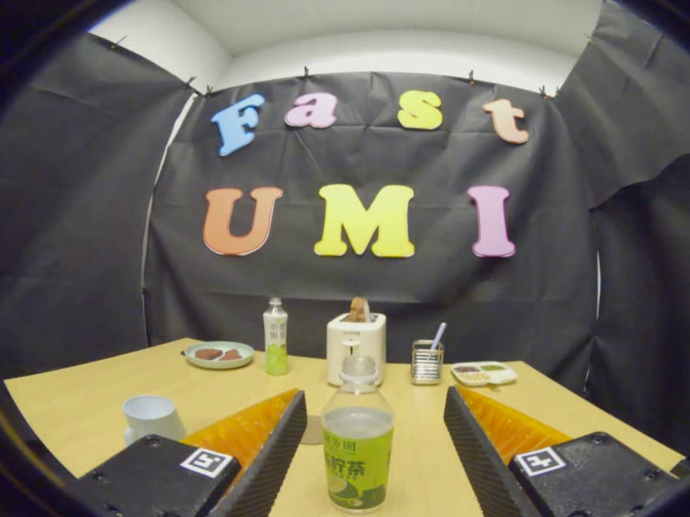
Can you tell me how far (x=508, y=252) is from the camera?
799mm

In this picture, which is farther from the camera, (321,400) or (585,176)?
(585,176)

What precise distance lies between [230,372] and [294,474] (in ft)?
1.314

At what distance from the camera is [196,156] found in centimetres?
105.3

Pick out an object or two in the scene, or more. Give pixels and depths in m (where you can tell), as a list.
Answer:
- small metal holder [428,360]: 0.578 m
- small round coaster [312,433]: 0.350 m
- white toaster [356,337]: 0.556 m
- bottle [358,437]
- table [422,491]
- white cup [152,418]

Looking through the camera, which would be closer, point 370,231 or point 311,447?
point 311,447

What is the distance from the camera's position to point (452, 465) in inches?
9.68

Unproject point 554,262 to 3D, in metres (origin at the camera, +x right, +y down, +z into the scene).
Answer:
(0.695, 0.001, 0.758)

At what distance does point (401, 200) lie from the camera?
35.21 inches

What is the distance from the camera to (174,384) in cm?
46.0

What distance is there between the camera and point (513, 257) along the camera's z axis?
79.6cm

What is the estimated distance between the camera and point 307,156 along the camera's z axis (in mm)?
971

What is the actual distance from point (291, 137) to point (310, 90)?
326 mm

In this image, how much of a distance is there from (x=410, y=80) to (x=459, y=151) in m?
0.492

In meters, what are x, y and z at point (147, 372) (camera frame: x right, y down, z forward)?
(-0.483, 0.289, 0.491)

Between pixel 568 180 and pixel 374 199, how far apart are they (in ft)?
2.454

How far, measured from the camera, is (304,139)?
0.986 meters

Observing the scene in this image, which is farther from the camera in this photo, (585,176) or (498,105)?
(498,105)
